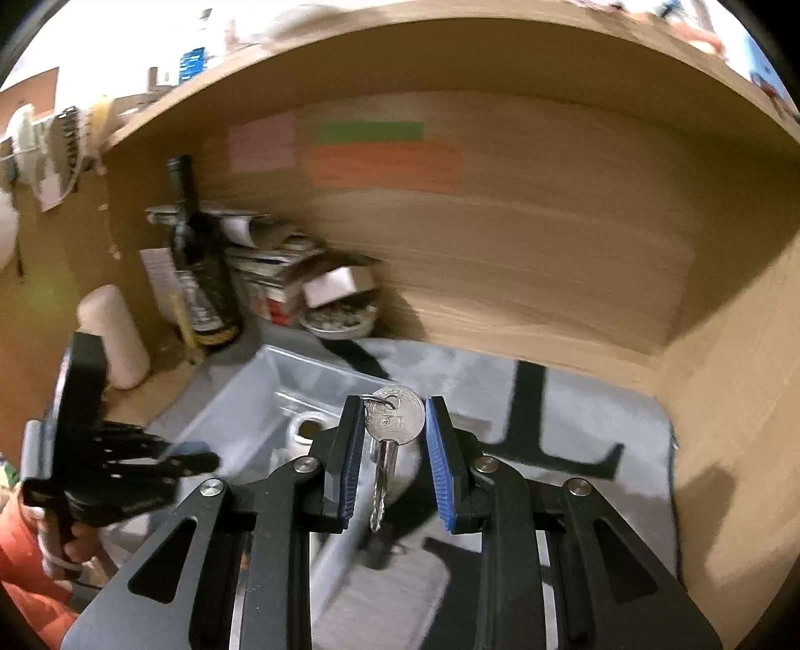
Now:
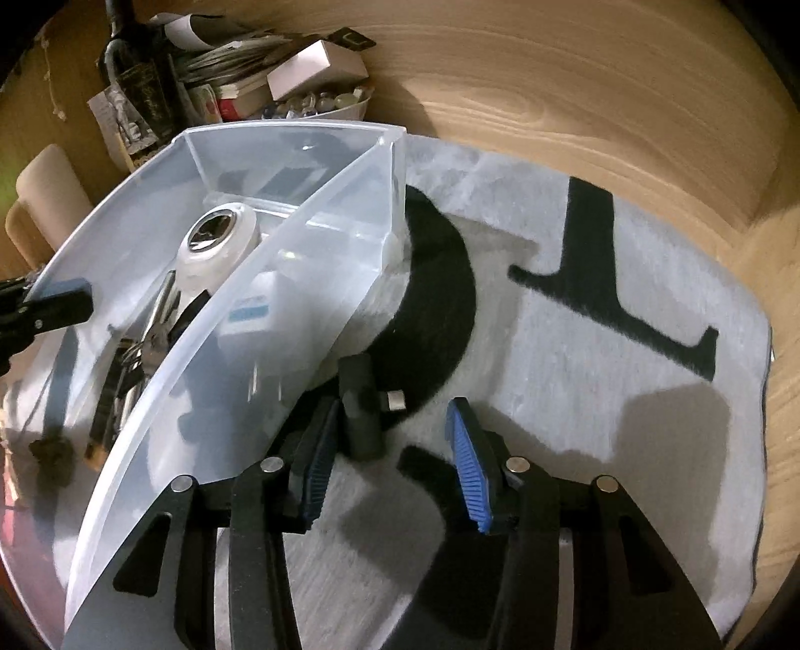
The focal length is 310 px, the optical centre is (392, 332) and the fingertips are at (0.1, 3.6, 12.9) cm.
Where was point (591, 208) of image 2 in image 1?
[528, 387]
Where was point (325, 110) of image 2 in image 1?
[349, 324]
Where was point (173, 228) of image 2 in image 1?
[249, 411]
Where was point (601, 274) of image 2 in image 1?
[530, 434]
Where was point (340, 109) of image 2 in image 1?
[359, 324]
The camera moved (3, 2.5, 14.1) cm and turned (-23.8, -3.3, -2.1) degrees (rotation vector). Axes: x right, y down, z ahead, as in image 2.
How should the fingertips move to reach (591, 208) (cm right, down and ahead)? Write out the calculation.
Match in image 1: (528, 387)
Lens distortion: too large to triangulate
Depth by eye ≈ 18.6 cm
Right of the camera ≈ 15.2 cm
Down from the camera ≈ -9.5 cm
Offset = (right, down, depth) − fingertips = (15.2, -9.5, 18.6) − (0.1, 3.6, 12.9) = (15.1, -13.1, 5.7) cm
Is that point where the fingertips would close? no
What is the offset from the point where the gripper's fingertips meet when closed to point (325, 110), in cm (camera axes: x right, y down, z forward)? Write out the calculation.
Match in image 1: (349, 324)
Lens distortion: too large to triangulate
Depth by eye ≈ 21.4 cm
Right of the camera ≈ -5.8 cm
Down from the camera ≈ -19.3 cm
Offset = (right, down, depth) − fingertips = (-5.8, -19.3, 21.4) − (0.1, 3.6, 12.9) = (-5.9, -22.9, 8.5) cm
Is that point where the fingertips would close? no
